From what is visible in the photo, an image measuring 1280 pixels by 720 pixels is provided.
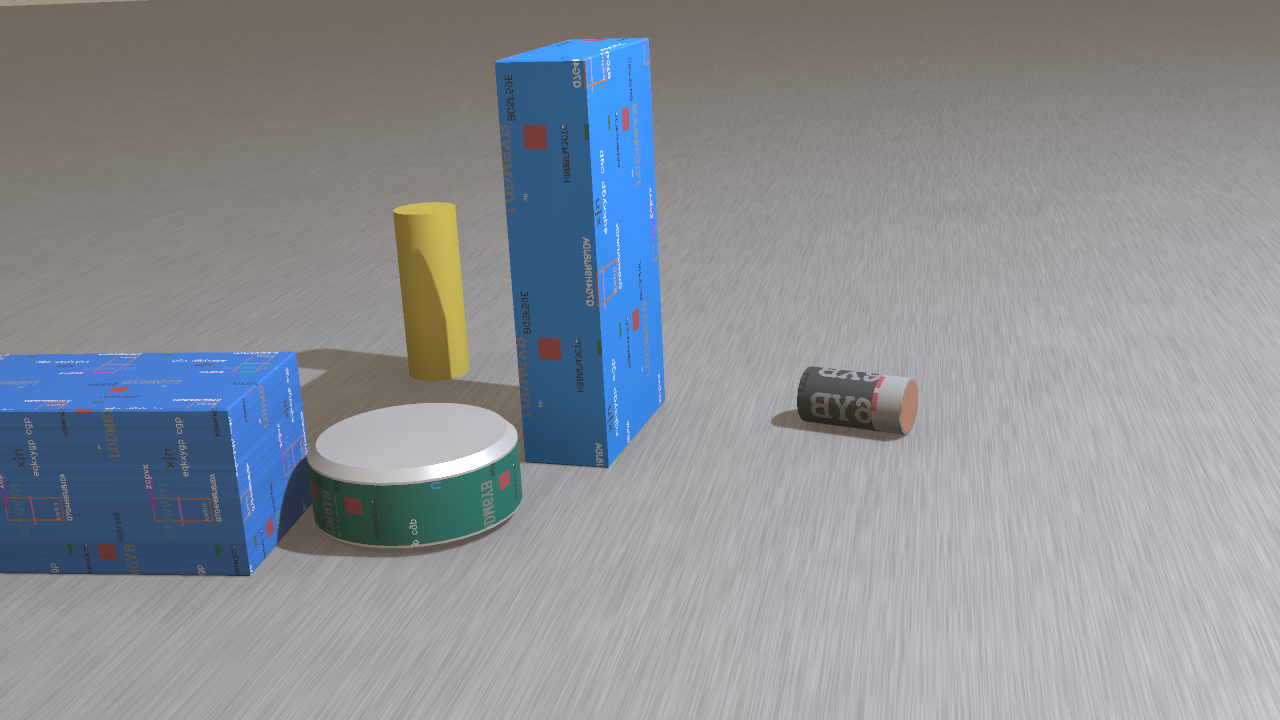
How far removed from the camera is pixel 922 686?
44.7 centimetres

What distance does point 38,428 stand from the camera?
21.18 inches

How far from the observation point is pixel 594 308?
0.613 m

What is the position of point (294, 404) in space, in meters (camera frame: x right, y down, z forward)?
(-0.141, 0.018, 0.592)

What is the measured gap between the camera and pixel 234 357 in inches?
23.19

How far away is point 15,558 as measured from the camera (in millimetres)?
556

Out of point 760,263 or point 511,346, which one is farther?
point 760,263

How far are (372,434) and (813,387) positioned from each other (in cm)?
20.4

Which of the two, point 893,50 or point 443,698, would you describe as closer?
point 443,698

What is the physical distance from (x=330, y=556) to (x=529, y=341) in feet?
0.424

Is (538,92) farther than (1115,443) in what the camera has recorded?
No

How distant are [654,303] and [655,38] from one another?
2133 millimetres

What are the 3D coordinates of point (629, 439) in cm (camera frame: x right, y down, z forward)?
(-0.5, 3.6, 66.2)

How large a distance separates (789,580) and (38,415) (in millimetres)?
284

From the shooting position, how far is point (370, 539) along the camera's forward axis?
0.556 metres

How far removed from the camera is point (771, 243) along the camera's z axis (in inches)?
40.94

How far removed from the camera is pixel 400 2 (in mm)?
4421
